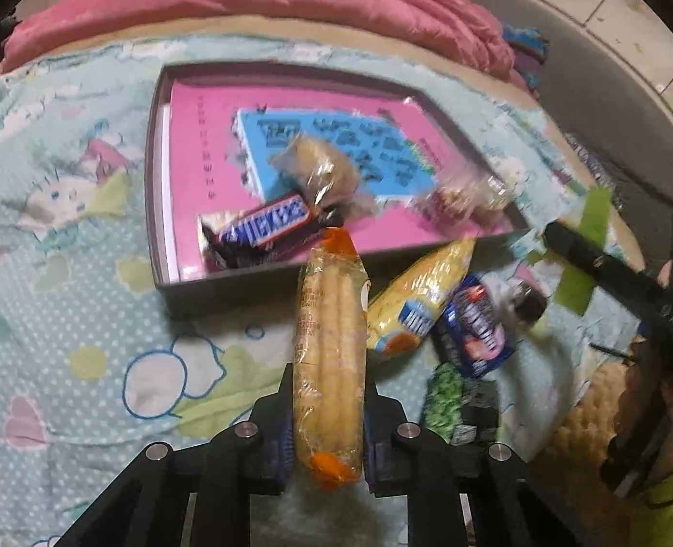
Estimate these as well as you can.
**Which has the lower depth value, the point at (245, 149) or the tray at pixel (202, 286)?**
That would be the tray at pixel (202, 286).

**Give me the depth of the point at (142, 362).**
Estimated at 11.2 centimetres.

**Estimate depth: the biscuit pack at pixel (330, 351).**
That's 9.7 centimetres.

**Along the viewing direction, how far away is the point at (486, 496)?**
The point at (486, 496) sits about 5.2 centimetres away.

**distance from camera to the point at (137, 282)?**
Roughly 13.0 centimetres.

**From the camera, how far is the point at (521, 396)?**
Looks like 18.8 centimetres.

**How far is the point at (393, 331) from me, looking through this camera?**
It's about 13.8 centimetres away.

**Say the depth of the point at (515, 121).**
About 51.1 centimetres.

